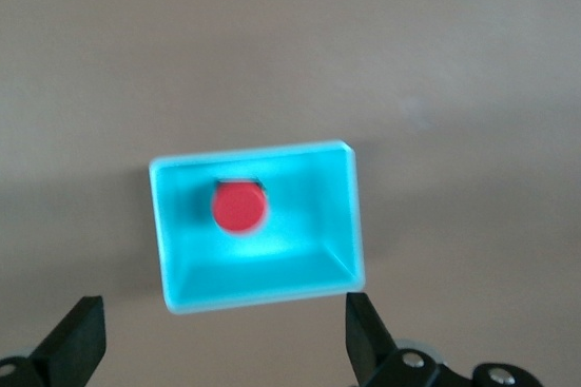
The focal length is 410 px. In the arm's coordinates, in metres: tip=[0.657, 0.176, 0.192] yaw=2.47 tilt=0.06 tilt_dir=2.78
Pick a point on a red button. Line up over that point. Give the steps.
Red button: pixel (237, 209)
Going straight down, the gripper lands at: (228, 226)
Gap right in the picture ≈ 0.007 m
Gap up in the picture ≈ 0.012 m
Picture right, in the arm's axes = (cos(yaw), sin(yaw)) = (cos(2.47), sin(2.47)) = (-0.783, 0.622)
Picture up, in the arm's axes = (-sin(yaw), cos(yaw)) = (-0.622, -0.783)
Move = gap right × picture right + gap up × picture up = 0.007 × (-0.783, 0.622) + 0.012 × (-0.622, -0.783) = (-0.013, -0.005) m
New position = tip + move = (0.657, 0.176) + (-0.013, -0.005) = (0.644, 0.171) m
Distance to move = √((-0.013)² + (-0.005)²) = 0.014 m
Lined up before moving (within 0.02 m)? 0.014 < 0.02, so yes
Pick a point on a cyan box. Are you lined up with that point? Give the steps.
Cyan box: pixel (166, 238)
Going straight down, the gripper lands at: (228, 226)
Gap right in the picture ≈ -0.046 m
Gap up in the picture ≈ -0.011 m
Picture right, in the arm's axes = (cos(yaw), sin(yaw)) = (cos(2.47), sin(2.47)) = (-0.783, 0.622)
Picture up, in the arm's axes = (-sin(yaw), cos(yaw)) = (-0.622, -0.783)
Move = gap right × picture right + gap up × picture up = -0.046 × (-0.783, 0.622) + (-0.011) × (-0.622, -0.783) = (0.043, -0.020) m
New position = tip + move = (0.657, 0.176) + (0.043, -0.020) = (0.700, 0.156) m
Distance to move = √(0.043² + (-0.020)²) = 0.047 m
Lined up (within 0.02 m)? 0.047 ≥ 0.02, so no
